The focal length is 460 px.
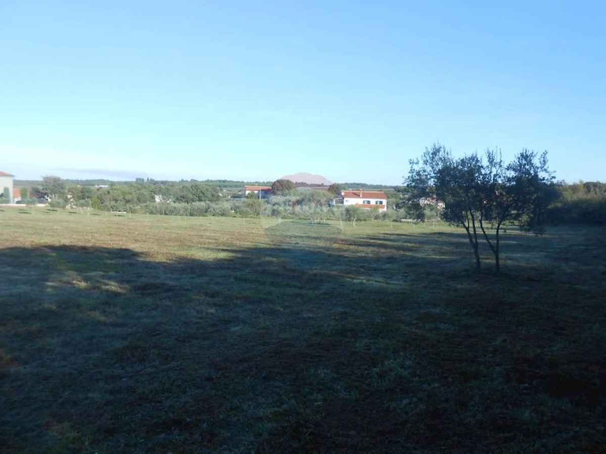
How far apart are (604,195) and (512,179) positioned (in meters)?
41.5

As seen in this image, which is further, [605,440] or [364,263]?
[364,263]

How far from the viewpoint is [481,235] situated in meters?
37.2

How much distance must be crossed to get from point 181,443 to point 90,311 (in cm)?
590

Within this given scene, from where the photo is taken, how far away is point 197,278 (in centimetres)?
1381

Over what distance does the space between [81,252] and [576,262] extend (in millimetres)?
21030

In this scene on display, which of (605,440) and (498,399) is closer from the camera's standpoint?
(605,440)

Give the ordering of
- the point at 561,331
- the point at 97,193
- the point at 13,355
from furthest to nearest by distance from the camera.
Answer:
1. the point at 97,193
2. the point at 561,331
3. the point at 13,355

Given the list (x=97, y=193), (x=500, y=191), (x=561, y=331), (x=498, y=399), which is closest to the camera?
(x=498, y=399)

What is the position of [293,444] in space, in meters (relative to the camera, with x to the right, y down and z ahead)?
(-0.09, 1.88, 3.94)

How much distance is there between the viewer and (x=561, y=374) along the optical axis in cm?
582

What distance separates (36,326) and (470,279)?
39.3 feet

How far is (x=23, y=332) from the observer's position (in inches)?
287

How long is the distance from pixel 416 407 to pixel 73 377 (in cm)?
398

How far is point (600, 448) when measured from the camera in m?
3.91

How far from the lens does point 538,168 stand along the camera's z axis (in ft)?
45.5

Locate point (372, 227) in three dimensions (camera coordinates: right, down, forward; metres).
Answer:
(7.09, 0.03, 46.56)

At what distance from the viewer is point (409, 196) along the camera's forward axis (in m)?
15.4

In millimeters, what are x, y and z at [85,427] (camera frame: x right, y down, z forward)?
(-1986, 1833, 4164)

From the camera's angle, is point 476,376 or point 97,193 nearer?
point 476,376

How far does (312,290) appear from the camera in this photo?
12.3 metres

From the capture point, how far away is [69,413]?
175 inches

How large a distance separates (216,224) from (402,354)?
40.0 meters
